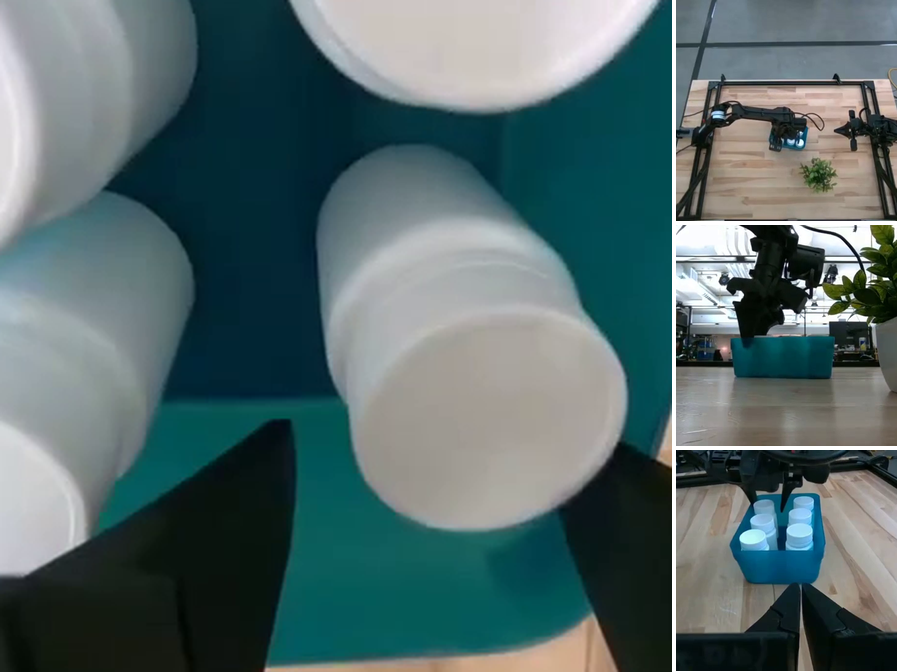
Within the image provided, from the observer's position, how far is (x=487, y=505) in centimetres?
8.3

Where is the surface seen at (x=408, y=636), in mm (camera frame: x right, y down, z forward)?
(13, 53, 111)

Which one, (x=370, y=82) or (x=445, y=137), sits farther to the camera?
(x=445, y=137)

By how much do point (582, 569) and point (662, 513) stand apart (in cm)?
2.6

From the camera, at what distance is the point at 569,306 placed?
2.98 inches

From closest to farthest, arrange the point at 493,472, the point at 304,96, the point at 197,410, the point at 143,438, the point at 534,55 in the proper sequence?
the point at 534,55 → the point at 493,472 → the point at 143,438 → the point at 304,96 → the point at 197,410

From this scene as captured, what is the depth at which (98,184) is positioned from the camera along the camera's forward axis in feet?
0.264

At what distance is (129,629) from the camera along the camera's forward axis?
4.9 cm

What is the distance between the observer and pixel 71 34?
0.220 feet

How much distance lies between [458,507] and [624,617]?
0.026m

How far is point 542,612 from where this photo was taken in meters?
0.110

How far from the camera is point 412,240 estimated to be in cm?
8.7

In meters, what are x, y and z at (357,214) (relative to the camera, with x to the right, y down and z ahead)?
(0.004, -0.020, 0.107)

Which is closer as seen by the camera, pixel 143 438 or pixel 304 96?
pixel 143 438

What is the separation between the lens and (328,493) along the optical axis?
13.5 centimetres

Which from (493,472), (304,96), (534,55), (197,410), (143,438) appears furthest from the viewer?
(197,410)

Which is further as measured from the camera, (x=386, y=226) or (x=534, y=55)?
(x=386, y=226)

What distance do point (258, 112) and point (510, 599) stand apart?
0.106 m

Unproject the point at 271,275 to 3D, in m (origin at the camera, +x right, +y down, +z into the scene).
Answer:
(-0.014, -0.014, 0.145)

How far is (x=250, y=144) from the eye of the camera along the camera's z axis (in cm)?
13.2

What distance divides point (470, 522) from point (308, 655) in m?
0.045

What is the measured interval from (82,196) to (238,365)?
8.3 cm

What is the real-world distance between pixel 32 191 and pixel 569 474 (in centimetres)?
7.1
